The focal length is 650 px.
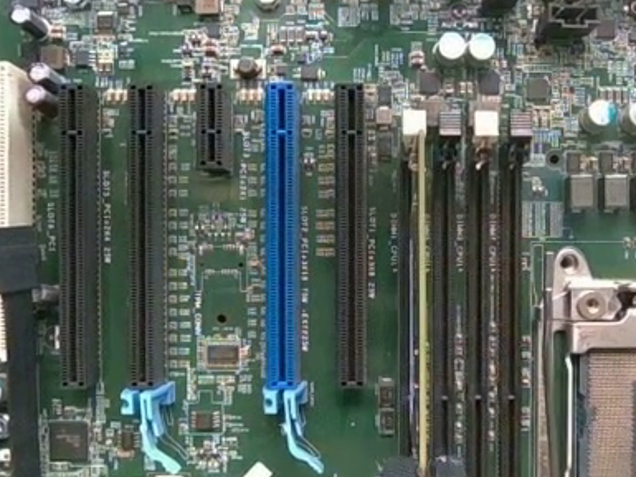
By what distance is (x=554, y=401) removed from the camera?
0.626 ft

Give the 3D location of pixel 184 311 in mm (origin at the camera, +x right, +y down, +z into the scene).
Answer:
(-41, 22, 204)

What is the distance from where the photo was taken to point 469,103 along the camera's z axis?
0.198 metres

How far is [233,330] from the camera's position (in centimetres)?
20.2

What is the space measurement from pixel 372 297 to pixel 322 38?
0.081m

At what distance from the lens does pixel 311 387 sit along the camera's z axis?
200 mm

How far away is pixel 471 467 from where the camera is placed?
192 millimetres

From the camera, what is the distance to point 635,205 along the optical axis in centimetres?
19.0

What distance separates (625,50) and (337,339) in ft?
0.415

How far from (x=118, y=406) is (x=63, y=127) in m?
0.085

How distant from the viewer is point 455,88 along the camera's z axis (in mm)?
200

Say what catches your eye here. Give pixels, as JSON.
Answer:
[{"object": "ram", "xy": [423, 289]}]

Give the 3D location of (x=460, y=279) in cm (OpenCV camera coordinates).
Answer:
(4.3, 1.3, 19.5)

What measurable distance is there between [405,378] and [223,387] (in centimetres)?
5.6

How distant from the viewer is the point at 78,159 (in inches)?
7.85
